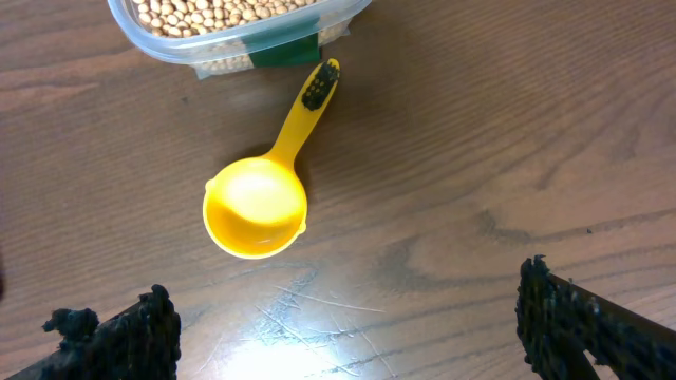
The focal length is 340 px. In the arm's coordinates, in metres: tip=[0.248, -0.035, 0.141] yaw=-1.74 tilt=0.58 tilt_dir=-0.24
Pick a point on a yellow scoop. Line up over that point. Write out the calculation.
Yellow scoop: at (255, 209)
Spot straight below the gripper: (325, 268)
Error right in the picture ≈ -0.047 m
Error up in the picture ≈ 0.040 m
Picture right, in the arm's axes = (cos(yaw), sin(yaw)) = (cos(-1.74), sin(-1.74)) = (-0.168, -0.986)
Picture up, in the arm's axes = (-sin(yaw), cos(yaw)) = (0.986, -0.168)
Move = error right · picture right + error up · picture up = -0.047 · (-0.168, -0.986) + 0.040 · (0.986, -0.168) = (0.047, 0.040) m
Goal = tip + move = (0.248, -0.035) + (0.047, 0.040) = (0.295, 0.005) m
Distance to move = √(0.047² + 0.040²) = 0.062 m
Already lined up (within 0.02 m)? 0.062 ≥ 0.02, so no
